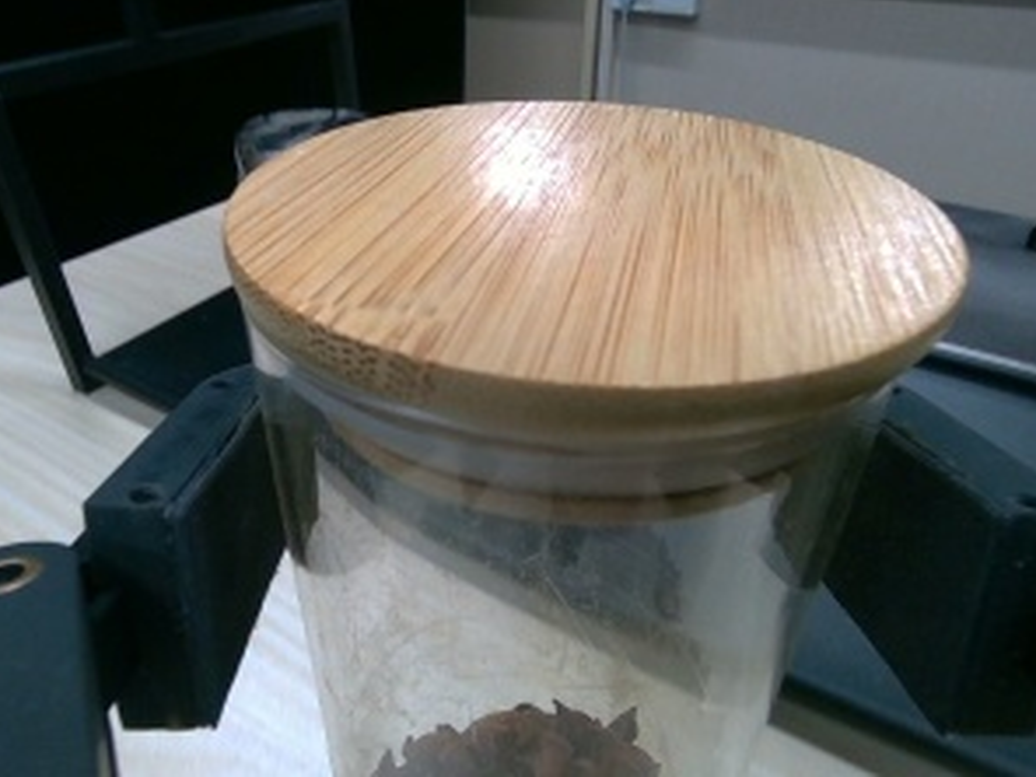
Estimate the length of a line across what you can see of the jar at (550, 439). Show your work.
Actual size ~ 5.0 cm
Edges: (271, 439), (869, 439)
Size in pixels = 869 - 271 = 598 px
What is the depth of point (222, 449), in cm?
7.8
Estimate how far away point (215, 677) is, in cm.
7.5
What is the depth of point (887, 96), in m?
1.31
